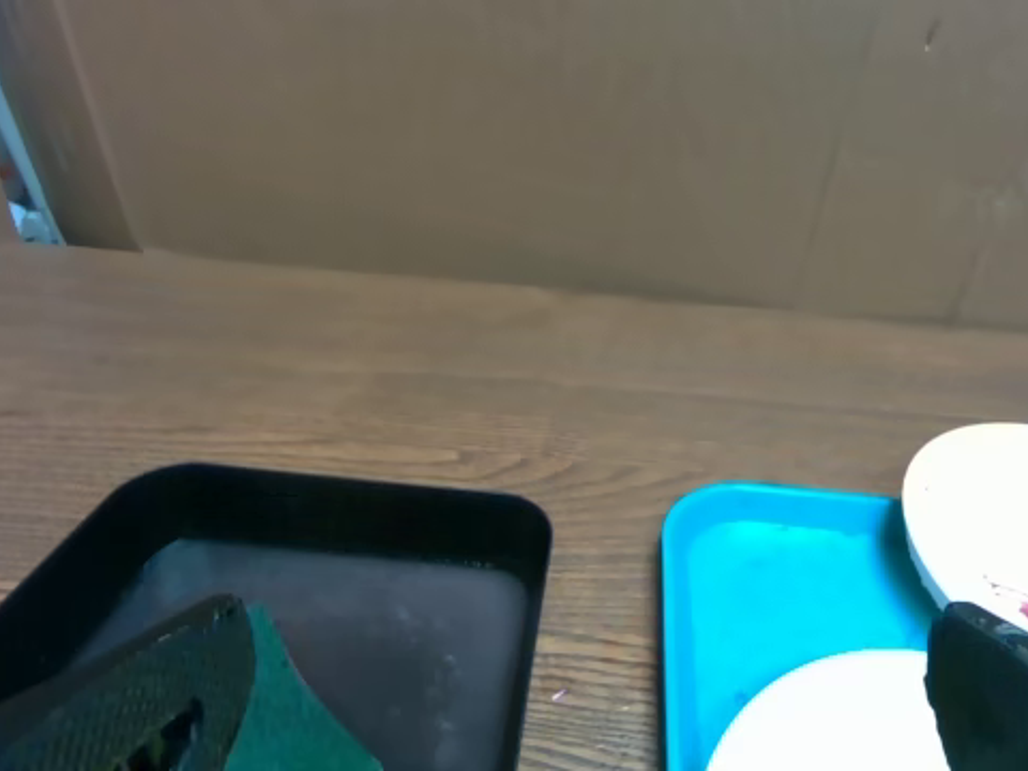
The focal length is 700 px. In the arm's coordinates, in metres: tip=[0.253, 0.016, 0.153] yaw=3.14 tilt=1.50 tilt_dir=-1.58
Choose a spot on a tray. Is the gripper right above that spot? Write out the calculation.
Tray: pixel (782, 579)
Where the gripper would land: below the picture
Gap right in the picture: about 0.107 m
Gap up in the picture: about 0.175 m
Picture right, in the arm's axes = (cos(yaw), sin(yaw)) = (cos(3.14), sin(3.14)) = (-1.000, 0.002)
Picture up, in the arm's axes = (-sin(yaw), cos(yaw)) = (-0.002, -1.000)
Move = gap right * picture right + gap up * picture up = 0.107 * (-1.000, 0.002) + 0.175 * (-0.002, -1.000) = (-0.107, -0.175) m
Target = tip + move = (0.253, 0.016) + (-0.107, -0.175) = (0.146, -0.159) m
Length of the move = sqrt((-0.107)^2 + (-0.175)^2) = 0.205 m
Lined up (within 0.02 m)? 0.205 >= 0.02, so no
